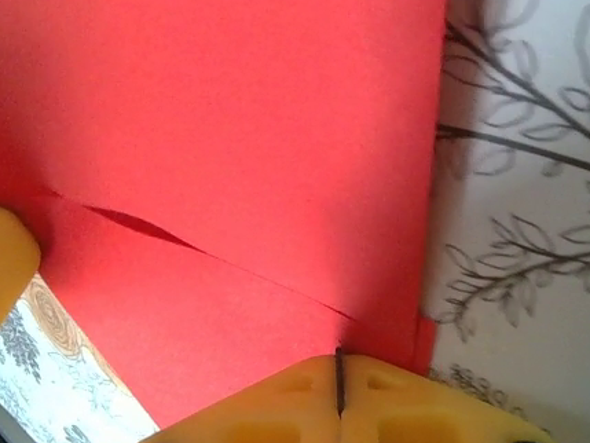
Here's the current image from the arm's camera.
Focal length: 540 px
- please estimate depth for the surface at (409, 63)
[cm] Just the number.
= 6.3
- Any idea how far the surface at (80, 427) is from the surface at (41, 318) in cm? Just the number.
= 5.4
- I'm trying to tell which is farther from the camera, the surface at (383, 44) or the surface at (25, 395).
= surface at (25, 395)
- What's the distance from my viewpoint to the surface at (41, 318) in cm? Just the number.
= 21.1
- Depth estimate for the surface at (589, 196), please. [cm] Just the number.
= 5.8
